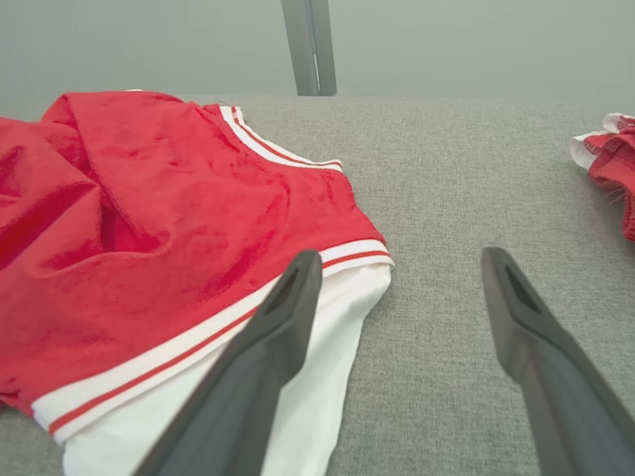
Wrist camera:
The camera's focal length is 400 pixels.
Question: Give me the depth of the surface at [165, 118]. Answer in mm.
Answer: It's roughly 331 millimeters from the lens.

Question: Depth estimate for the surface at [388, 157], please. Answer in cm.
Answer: Maybe 29.1 centimeters.

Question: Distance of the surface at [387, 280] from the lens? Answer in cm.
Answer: 18.5 centimeters or so.

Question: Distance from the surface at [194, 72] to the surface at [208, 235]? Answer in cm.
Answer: About 65.1 centimeters apart.

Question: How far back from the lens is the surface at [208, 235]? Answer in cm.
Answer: That's 21.1 centimeters.

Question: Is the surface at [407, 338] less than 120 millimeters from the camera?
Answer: no

